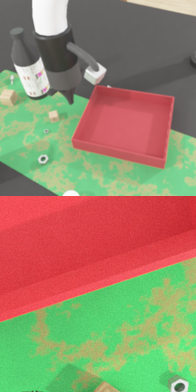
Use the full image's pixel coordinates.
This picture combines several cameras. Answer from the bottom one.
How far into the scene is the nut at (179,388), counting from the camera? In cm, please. The range from the camera to the nut at (179,388) is 19.0 cm.
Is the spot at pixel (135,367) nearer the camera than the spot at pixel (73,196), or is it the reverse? Measured from the camera, the closer of the spot at pixel (135,367) and the spot at pixel (73,196) is the spot at pixel (73,196).
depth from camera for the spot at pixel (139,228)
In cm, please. The camera sees the spot at pixel (139,228) at a depth of 15.8 cm.
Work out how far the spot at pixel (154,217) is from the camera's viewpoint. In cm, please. The range from the camera to the spot at pixel (154,217) is 15.8 cm.
